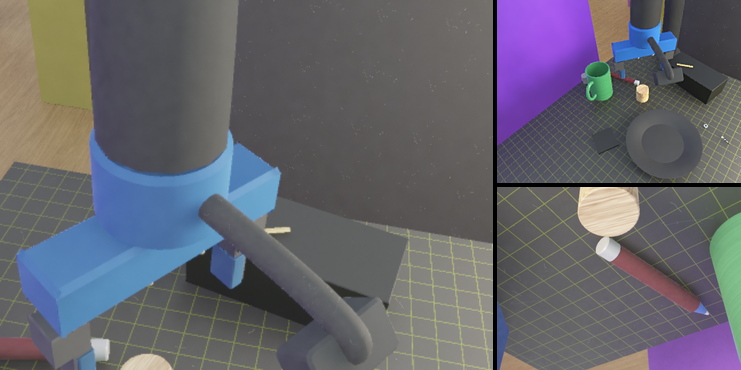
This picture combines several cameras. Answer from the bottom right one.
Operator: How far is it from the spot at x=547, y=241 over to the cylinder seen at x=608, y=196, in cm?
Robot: roughly 10.0cm
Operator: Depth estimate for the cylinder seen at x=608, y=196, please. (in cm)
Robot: roughly 20.0cm
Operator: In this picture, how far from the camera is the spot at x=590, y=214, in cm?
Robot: roughly 20.9cm
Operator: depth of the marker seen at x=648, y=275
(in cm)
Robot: roughly 29.3cm
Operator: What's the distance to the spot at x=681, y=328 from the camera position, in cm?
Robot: roughly 38.3cm
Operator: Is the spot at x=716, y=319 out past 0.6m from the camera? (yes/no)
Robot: no
